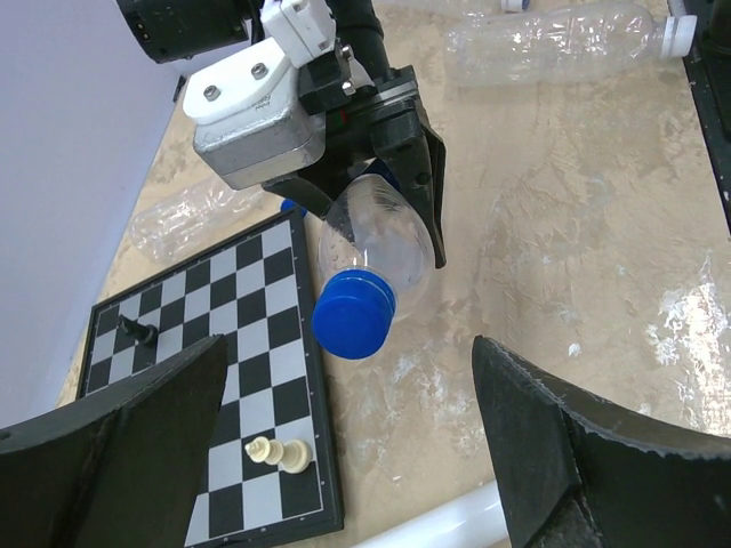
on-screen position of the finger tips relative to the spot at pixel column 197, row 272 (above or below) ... Below.
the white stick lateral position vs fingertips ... 7 cm to the right.
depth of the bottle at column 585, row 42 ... 39 cm.
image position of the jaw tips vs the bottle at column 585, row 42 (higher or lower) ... Lower.
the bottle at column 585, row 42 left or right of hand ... Right.
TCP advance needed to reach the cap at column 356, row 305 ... 2 cm.
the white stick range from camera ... 27 cm.
